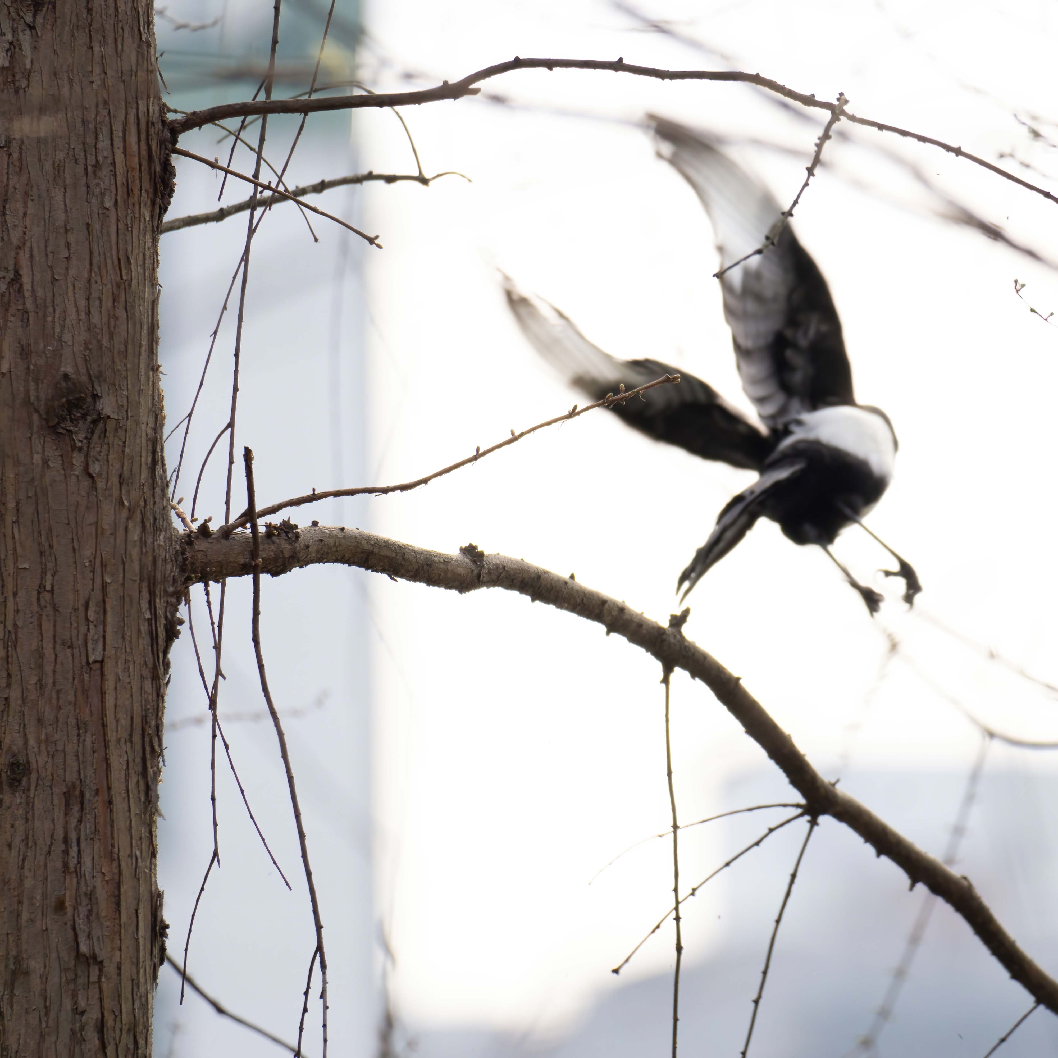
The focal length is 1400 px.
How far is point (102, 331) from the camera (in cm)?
53.8
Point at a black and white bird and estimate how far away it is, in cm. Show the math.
Position in the image: (775, 376)
Endpoints: (656, 119), (870, 609)
Apparent span = sqrt((870 - 656)^2 + (609 - 119)^2) = 535 px
Actual span ≈ 35.0 cm
Depth = focal length * actual span / apparent span = 1400 * 35.0 / 535 = 91.6 cm
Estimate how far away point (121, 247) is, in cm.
54.2
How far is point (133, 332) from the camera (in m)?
0.547
